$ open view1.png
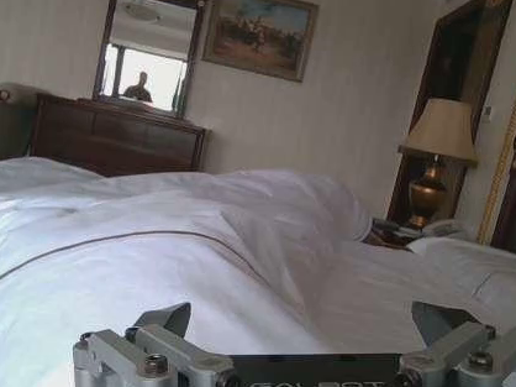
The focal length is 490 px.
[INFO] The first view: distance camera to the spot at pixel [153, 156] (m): 3.40
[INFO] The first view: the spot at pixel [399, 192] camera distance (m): 3.83
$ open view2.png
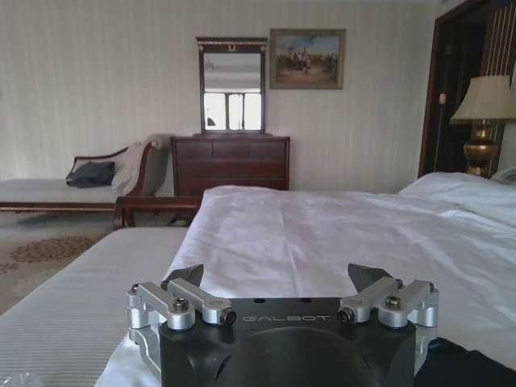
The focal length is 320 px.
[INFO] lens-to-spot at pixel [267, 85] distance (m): 3.42
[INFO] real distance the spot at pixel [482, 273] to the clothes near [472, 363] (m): 0.44
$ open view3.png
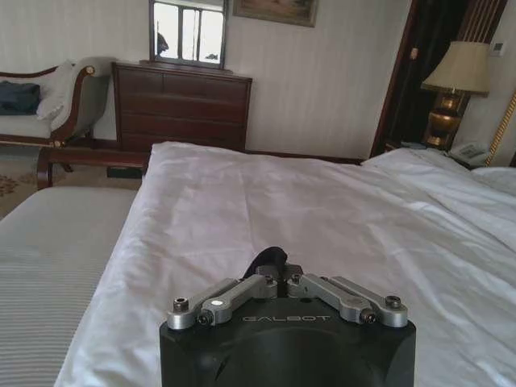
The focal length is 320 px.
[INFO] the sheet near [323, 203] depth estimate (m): 1.09
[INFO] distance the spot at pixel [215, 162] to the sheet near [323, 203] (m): 0.49
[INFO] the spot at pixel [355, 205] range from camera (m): 1.11
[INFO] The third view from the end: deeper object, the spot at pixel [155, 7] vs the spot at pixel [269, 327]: spot at pixel [155, 7]
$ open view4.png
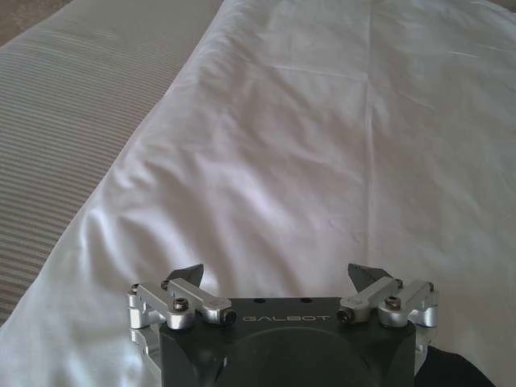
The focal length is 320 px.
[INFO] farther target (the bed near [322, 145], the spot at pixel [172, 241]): bed near [322, 145]
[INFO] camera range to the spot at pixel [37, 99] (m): 0.63
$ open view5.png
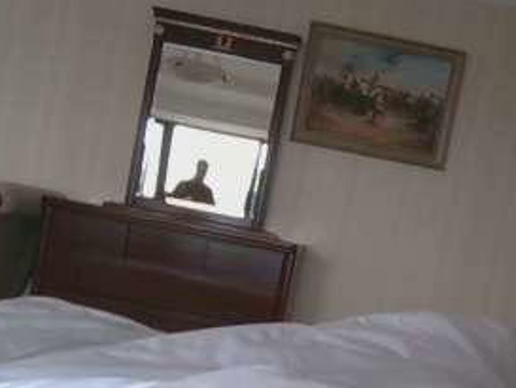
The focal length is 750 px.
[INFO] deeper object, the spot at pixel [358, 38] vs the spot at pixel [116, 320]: spot at pixel [358, 38]
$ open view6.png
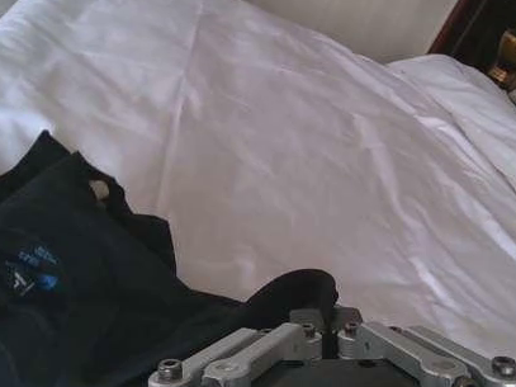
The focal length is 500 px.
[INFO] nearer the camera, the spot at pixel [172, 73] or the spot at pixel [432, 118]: spot at pixel [172, 73]
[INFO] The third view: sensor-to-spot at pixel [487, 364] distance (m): 0.57
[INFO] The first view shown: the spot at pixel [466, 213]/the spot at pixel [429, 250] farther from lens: spot at pixel [466, 213]
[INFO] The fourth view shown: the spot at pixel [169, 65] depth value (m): 0.79
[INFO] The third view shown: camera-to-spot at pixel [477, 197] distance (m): 1.13
